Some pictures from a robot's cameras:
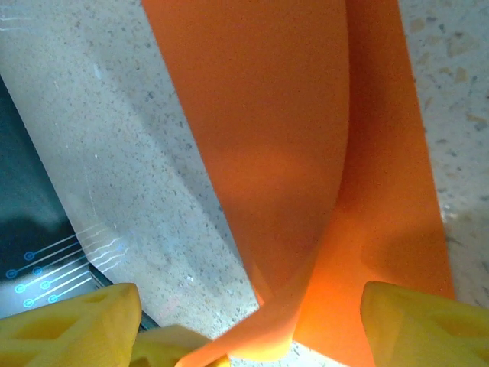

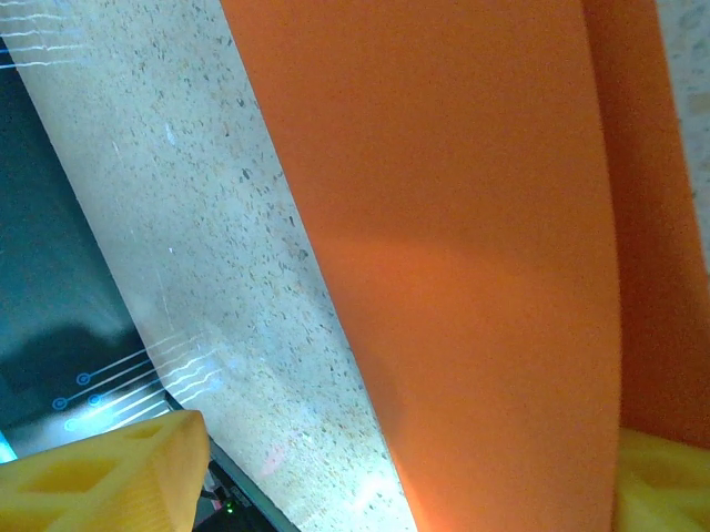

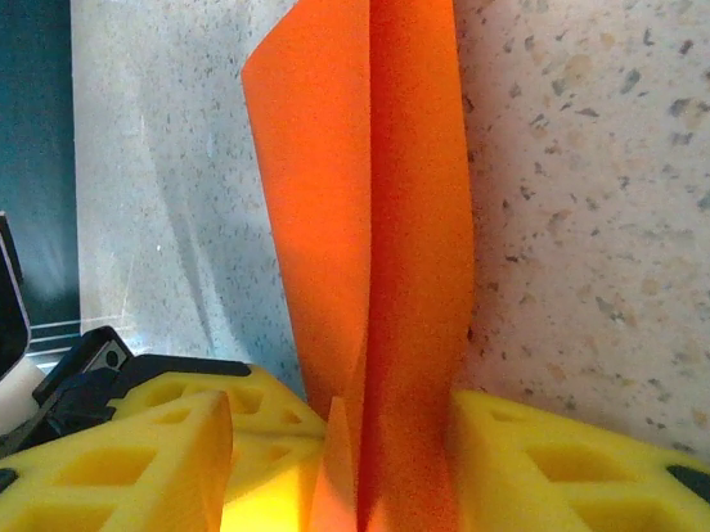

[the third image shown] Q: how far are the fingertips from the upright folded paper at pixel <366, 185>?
5.2 cm.
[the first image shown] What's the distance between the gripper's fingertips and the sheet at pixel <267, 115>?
6.3 cm.
